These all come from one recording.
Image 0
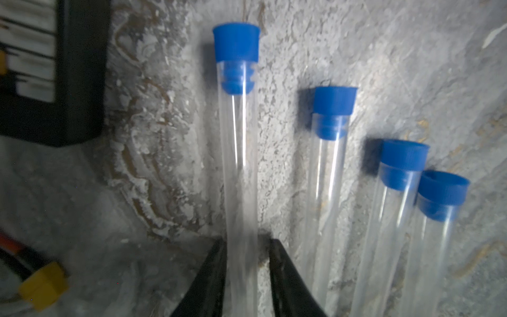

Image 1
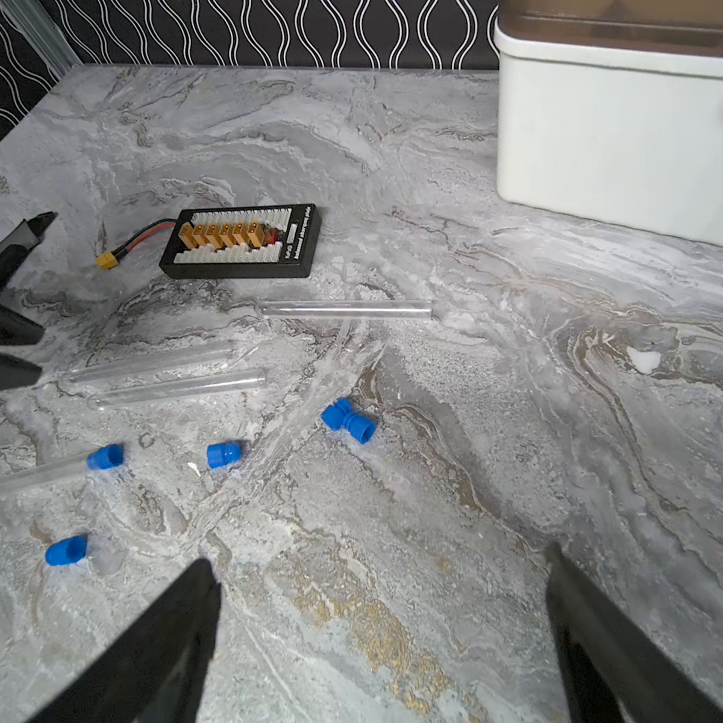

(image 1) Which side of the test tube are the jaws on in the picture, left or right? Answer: right
